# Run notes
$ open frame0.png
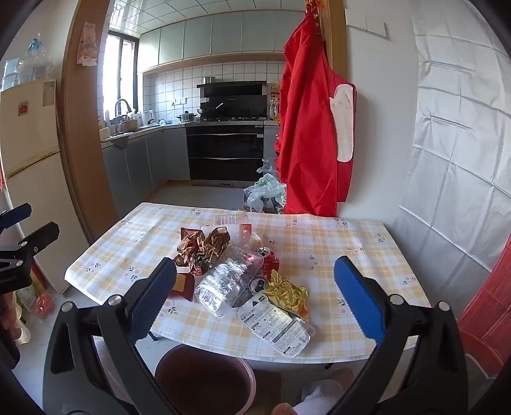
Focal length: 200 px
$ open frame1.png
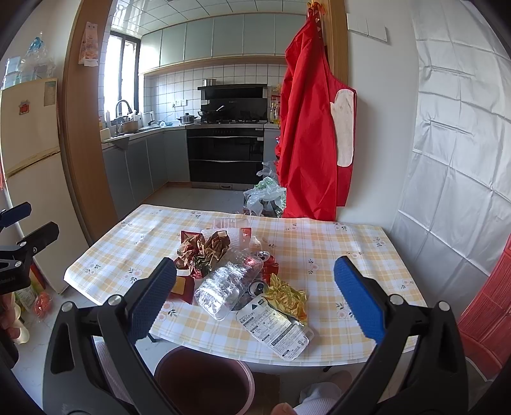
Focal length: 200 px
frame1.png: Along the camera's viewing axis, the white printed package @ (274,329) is 36 centimeters out.
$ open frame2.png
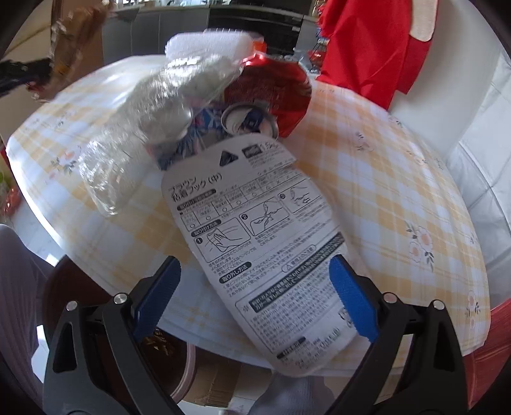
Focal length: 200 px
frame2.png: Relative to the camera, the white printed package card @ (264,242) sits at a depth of 12 centimeters.
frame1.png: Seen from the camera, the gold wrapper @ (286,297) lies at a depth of 43 centimeters.
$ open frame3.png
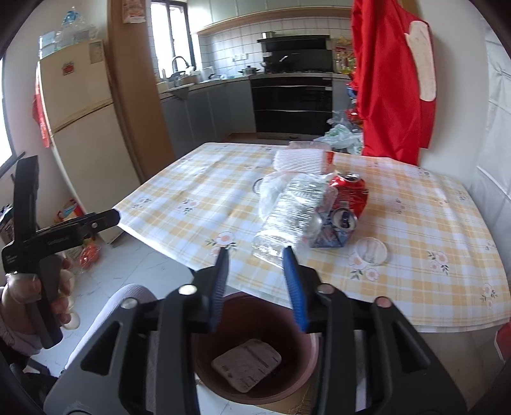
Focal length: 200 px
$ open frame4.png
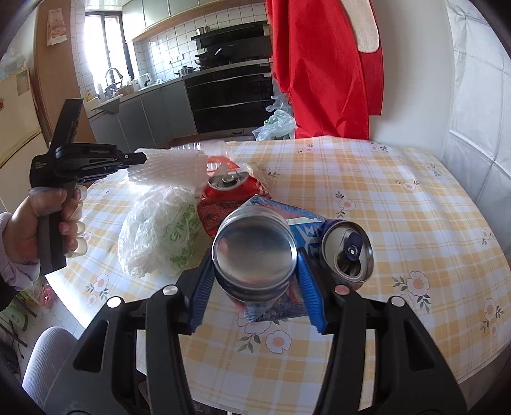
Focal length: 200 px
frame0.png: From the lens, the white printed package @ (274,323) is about 37 centimeters away.
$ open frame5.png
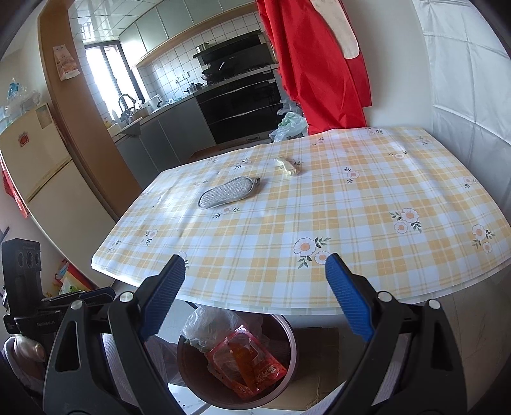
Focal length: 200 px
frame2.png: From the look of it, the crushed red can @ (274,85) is 19 centimeters from the camera.
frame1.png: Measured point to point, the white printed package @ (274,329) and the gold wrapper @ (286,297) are 9 centimeters apart.
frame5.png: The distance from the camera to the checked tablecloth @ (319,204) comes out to 39 centimeters.
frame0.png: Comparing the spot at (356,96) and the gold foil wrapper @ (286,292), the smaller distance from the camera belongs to the gold foil wrapper @ (286,292).
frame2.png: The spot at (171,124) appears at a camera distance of 13 centimeters.
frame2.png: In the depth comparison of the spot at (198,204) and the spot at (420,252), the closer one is the spot at (198,204).
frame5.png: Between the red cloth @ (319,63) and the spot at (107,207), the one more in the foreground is the red cloth @ (319,63).
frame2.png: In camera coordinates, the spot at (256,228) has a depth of 13 centimeters.
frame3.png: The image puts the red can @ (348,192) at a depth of 37 centimeters.
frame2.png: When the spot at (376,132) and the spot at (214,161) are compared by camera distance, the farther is the spot at (376,132).
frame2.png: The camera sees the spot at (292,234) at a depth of 13 centimeters.
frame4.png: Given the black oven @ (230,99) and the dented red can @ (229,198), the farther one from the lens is the black oven.
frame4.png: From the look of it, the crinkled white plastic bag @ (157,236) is 22 centimeters from the camera.
